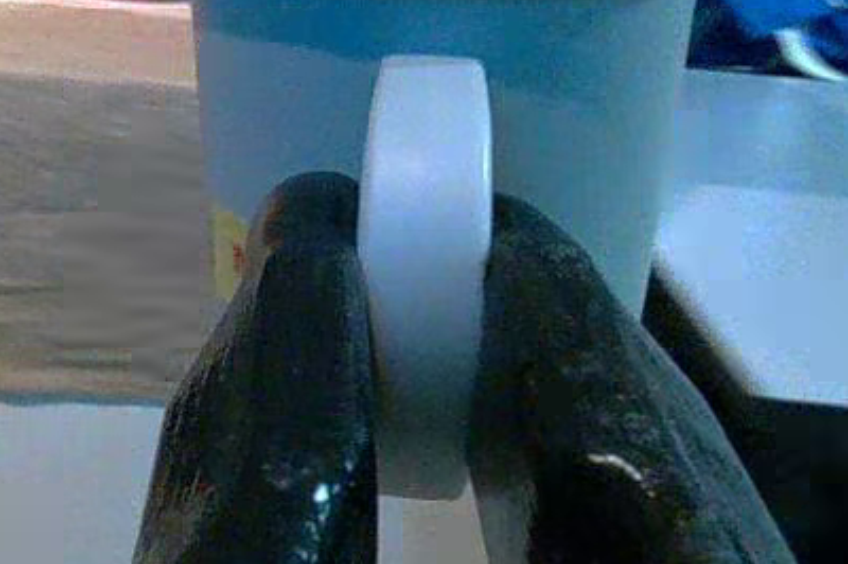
the handle @ 422,263 real-world length: 46 mm.
the handle @ 422,263 width estimate: 10 mm.
measured depth of the handle @ 422,263: 75 mm.
dist the mug @ 454,92 to the handle @ 422,263: 22 mm.
